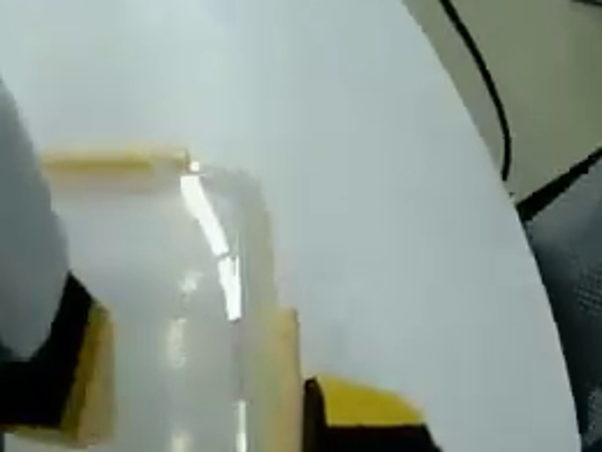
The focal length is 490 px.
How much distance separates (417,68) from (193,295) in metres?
0.21

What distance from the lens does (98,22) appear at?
303mm

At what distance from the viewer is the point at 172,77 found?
0.923 ft

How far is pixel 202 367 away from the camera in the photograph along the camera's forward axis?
0.20m

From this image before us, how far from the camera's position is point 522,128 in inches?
64.24

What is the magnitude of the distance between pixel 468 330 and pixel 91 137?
0.22 m

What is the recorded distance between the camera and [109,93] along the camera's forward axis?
0.880 feet

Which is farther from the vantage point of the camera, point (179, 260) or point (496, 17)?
point (496, 17)

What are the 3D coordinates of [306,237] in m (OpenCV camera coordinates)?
(0.003, 0.006, 0.237)

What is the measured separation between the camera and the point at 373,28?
13.14 inches

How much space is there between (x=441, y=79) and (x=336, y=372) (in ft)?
0.68

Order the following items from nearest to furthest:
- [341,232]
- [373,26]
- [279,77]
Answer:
[341,232], [279,77], [373,26]

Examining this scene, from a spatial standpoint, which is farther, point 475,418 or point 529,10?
point 529,10

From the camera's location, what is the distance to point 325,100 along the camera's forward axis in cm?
28.8

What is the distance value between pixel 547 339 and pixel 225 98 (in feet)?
0.74

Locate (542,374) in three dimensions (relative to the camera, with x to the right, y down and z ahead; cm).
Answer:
(12.6, 7.5, 21.7)

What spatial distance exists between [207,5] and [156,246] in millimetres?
198

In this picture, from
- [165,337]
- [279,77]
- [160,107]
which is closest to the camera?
[165,337]

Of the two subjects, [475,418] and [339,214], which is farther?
[339,214]

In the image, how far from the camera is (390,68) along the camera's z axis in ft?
1.03

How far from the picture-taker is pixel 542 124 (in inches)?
65.43

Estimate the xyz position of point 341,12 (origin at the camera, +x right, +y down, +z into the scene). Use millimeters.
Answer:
(37, -154, 340)

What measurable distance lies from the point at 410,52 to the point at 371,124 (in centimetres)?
8.3
